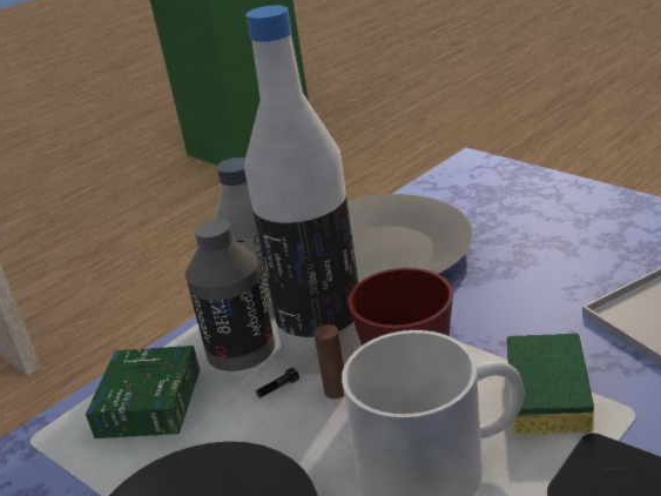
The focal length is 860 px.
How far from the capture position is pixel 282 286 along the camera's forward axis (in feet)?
2.300

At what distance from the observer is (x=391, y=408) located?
0.648 meters

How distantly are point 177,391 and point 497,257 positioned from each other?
0.348 m

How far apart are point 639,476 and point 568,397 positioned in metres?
0.077

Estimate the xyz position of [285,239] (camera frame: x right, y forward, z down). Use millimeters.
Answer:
(-35, 673, -7)

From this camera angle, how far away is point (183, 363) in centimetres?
73.2

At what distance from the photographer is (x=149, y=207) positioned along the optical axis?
2.537 meters

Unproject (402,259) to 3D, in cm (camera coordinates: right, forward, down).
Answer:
(7.3, 87.5, 1.1)

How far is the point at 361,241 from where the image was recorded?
916mm

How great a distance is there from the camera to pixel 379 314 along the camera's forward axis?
0.709 m

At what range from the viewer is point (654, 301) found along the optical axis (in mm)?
759

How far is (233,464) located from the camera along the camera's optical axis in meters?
0.639

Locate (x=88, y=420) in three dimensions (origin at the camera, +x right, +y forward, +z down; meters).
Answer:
(-0.193, 0.697, 0.137)

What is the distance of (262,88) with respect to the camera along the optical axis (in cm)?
63.8
